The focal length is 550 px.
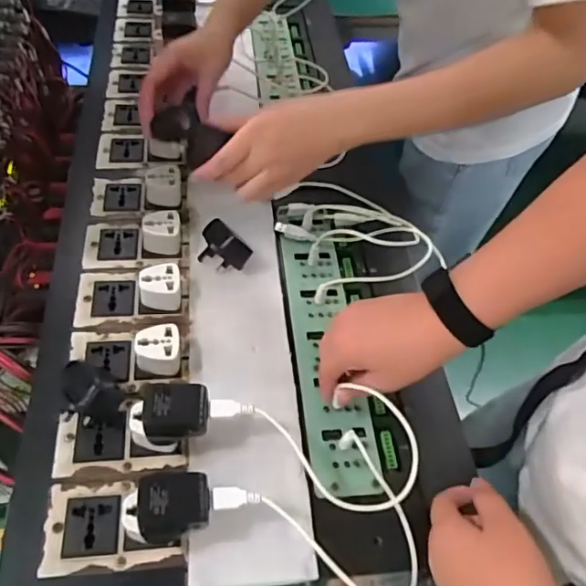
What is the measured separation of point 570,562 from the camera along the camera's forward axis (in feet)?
1.265

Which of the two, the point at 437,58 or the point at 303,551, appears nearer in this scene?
the point at 303,551

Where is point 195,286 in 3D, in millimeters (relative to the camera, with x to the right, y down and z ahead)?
(-99, -7, 554)

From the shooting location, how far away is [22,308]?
0.608 m

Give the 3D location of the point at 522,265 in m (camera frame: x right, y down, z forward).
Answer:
(0.157, -0.019, 0.383)

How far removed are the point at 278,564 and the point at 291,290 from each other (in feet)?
0.849

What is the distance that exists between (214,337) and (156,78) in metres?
0.272

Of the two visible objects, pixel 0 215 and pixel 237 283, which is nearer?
pixel 237 283

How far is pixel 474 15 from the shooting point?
59.0cm

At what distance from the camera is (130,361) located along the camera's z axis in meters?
0.500

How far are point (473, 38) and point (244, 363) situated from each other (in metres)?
0.443

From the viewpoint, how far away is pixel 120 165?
25.58 inches

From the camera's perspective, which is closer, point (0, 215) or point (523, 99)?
point (523, 99)

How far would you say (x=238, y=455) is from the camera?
18.02 inches

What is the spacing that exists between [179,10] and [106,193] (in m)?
0.350

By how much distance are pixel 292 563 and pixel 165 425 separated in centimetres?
13.9

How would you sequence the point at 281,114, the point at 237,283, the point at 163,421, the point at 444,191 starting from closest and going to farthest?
the point at 163,421
the point at 281,114
the point at 237,283
the point at 444,191

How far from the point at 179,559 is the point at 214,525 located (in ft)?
0.115

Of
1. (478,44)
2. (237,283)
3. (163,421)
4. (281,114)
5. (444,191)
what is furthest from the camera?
(444,191)

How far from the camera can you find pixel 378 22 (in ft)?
3.335

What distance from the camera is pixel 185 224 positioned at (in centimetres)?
60.1

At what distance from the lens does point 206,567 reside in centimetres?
40.3

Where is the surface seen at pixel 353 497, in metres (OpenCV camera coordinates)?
(0.049, 0.168, 0.461)
